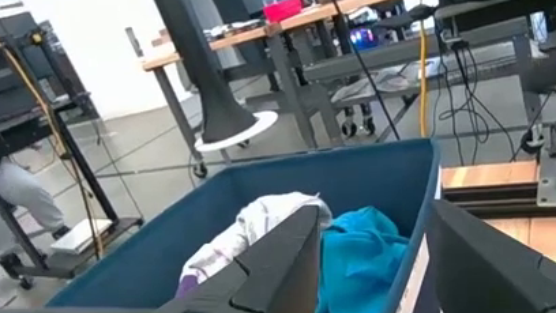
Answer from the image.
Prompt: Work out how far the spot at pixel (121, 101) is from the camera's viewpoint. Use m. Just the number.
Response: 5.36

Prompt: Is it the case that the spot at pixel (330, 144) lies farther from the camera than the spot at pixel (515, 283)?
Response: Yes

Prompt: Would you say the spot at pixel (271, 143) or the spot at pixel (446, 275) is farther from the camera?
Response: spot at pixel (271, 143)

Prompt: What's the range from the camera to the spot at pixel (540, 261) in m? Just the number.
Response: 0.07

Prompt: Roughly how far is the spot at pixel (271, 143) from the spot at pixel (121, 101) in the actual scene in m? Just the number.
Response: 2.43

